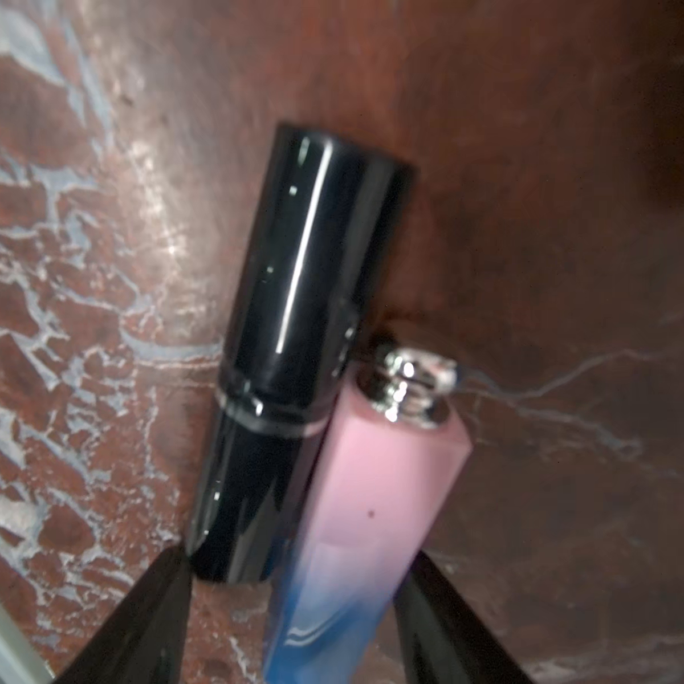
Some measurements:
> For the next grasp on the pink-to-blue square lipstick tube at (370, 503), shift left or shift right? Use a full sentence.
In this image, the pink-to-blue square lipstick tube at (370, 503) sits on the gripper's right.
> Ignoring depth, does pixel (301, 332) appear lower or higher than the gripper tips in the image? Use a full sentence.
Pixel (301, 332) is higher in the image.
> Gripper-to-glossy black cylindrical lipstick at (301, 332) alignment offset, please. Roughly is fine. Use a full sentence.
Aiming the tool tip at the glossy black cylindrical lipstick at (301, 332) without moving forward requires 1 millimetre to the right and 65 millimetres up.
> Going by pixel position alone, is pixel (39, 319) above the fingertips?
Yes.
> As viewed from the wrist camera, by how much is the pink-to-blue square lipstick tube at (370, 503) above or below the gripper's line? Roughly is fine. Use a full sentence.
The vertical component of the pink-to-blue square lipstick tube at (370, 503)'s offset from the gripper axis, in the wrist image, is 37 millimetres up.
